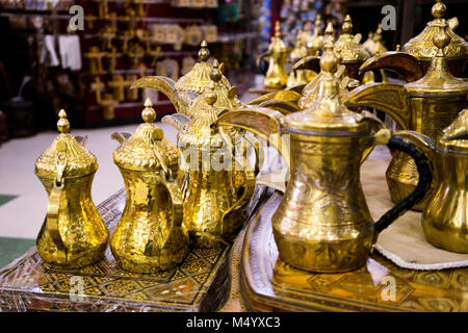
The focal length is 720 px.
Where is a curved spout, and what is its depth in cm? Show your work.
Position in the image: (259, 126)
Edge pixels: (230, 111), (289, 151)
Apparent span = sqrt((289 - 230)**2 + (151 - 111)**2) = 71 px
True span ~ 8.8 cm
Distance = focal length * true span / apparent span = 720 * 8.8 / 71 = 89.2 cm
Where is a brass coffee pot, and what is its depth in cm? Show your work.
Position in the image: (327, 177)
Edge pixels: (327, 42), (341, 271)
Apparent span = sqrt((341 - 327)**2 + (271 - 42)**2) = 229 px
True span ~ 26.7 cm
Distance = focal length * true span / apparent span = 720 * 26.7 / 229 = 83.9 cm
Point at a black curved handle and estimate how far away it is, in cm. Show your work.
Position in the image: (416, 191)
Edge pixels: (379, 232), (415, 146)
Apparent span = sqrt((415 - 379)**2 + (232 - 146)**2) = 93 px
True span ~ 10.8 cm
Distance = focal length * true span / apparent span = 720 * 10.8 / 93 = 83.6 cm
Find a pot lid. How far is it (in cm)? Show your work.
Position in the image: (327, 105)
Edge pixels: (325, 134), (331, 41)
Apparent span = sqrt((331 - 325)**2 + (134 - 41)**2) = 93 px
True span ~ 10.7 cm
Distance = focal length * true span / apparent span = 720 * 10.7 / 93 = 82.8 cm
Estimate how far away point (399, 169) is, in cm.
104.3
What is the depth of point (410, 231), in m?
0.96
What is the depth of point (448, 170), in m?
0.89
